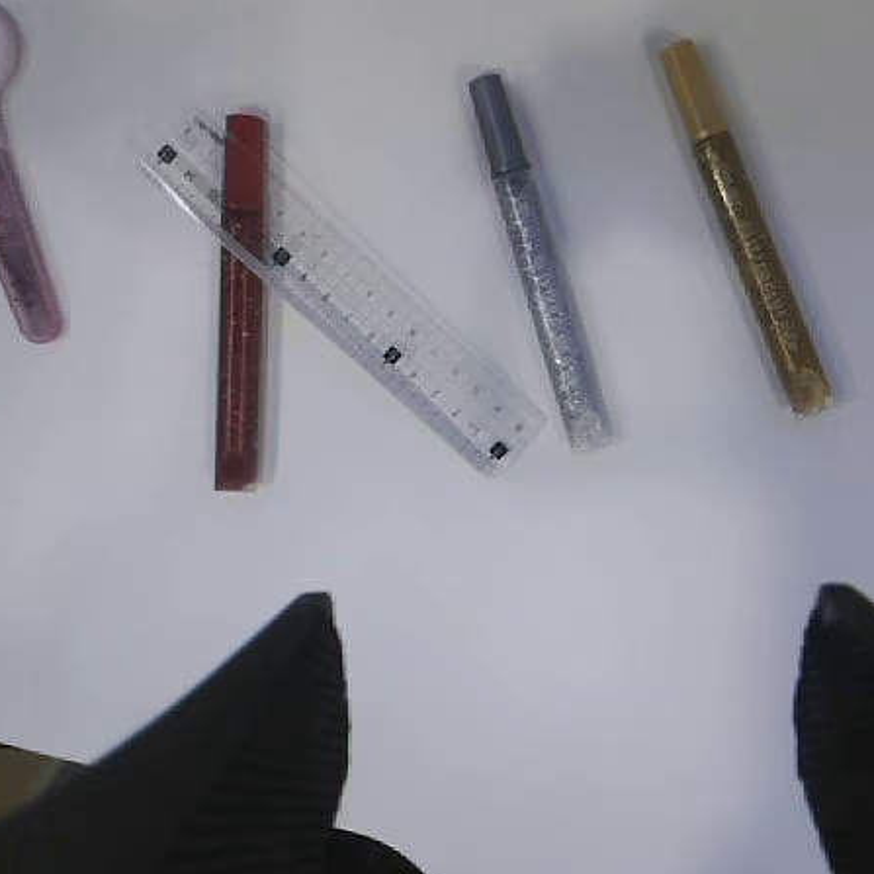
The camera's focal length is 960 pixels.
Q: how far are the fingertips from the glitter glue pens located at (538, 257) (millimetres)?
about 216 mm

